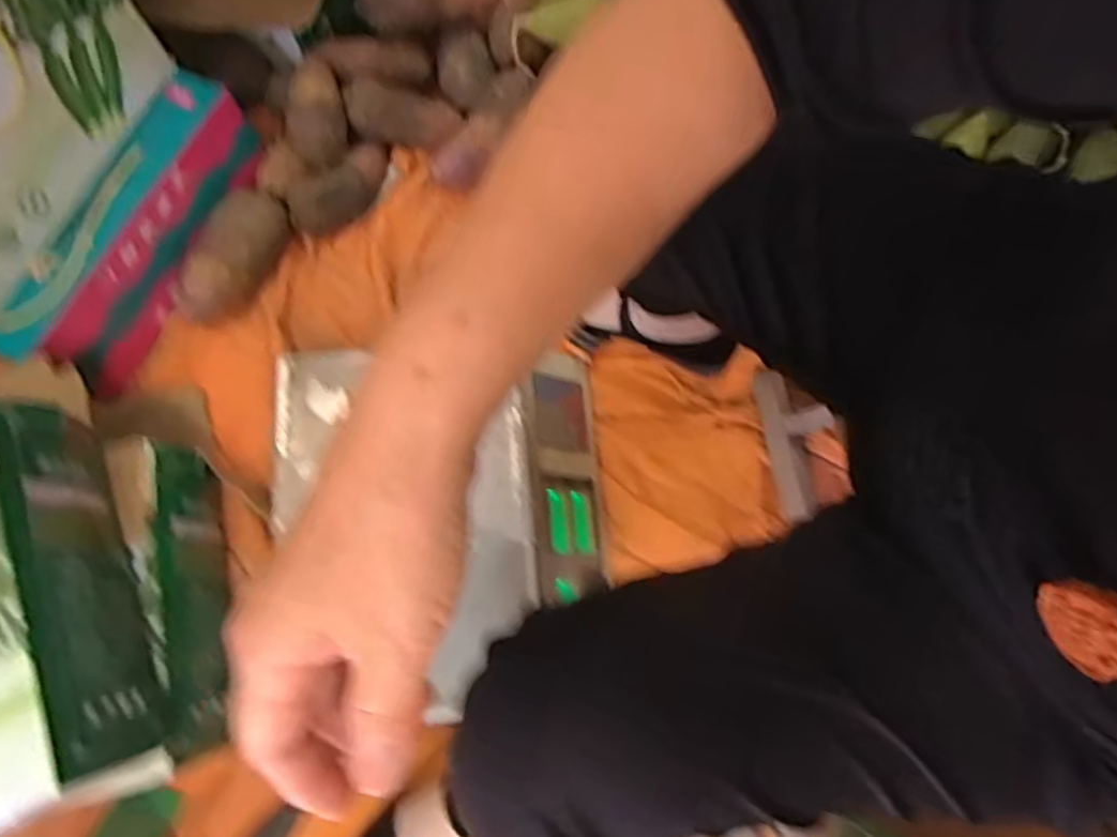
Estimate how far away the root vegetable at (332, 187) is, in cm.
82.1
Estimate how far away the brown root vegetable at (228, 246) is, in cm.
78.1
